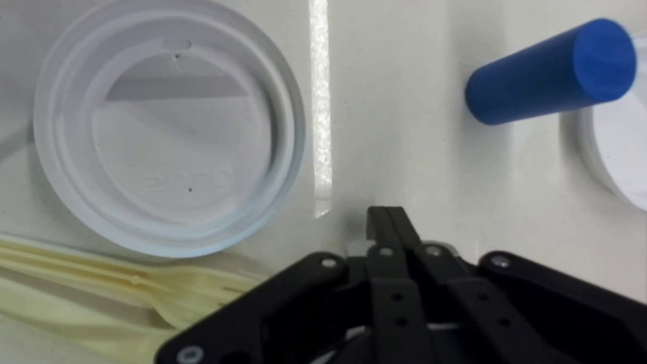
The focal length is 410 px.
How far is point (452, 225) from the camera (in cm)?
19.7
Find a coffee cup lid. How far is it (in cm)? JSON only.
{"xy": [178, 139], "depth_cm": 16.5}
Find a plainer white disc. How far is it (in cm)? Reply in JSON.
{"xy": [634, 139], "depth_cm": 22.1}
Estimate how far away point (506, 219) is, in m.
0.205
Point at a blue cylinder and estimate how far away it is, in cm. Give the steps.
Position in the image: (548, 72)
Edge pixels: (538, 43), (565, 111)
Apparent span = sqrt((565 - 538)**2 + (111 - 43)**2) = 73 px
True span ~ 2.8 cm
Depth = focal length * true span / apparent span = 410 * 2.8 / 73 = 15.7 cm
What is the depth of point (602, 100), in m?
0.144
